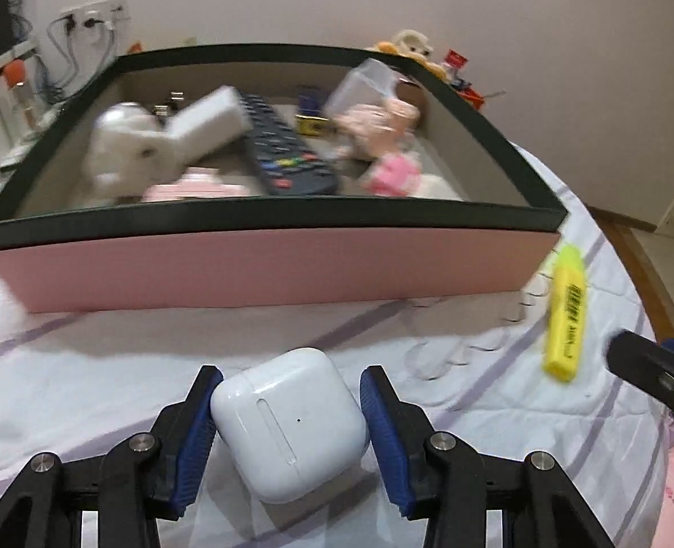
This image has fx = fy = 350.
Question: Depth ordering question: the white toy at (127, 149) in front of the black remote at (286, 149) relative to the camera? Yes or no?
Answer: yes

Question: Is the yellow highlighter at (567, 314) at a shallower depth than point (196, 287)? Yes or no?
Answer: no

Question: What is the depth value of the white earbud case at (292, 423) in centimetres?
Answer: roughly 9.0 cm

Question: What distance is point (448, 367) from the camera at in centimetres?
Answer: roughly 15.0 cm

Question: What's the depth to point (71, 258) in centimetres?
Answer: roughly 10.9 cm

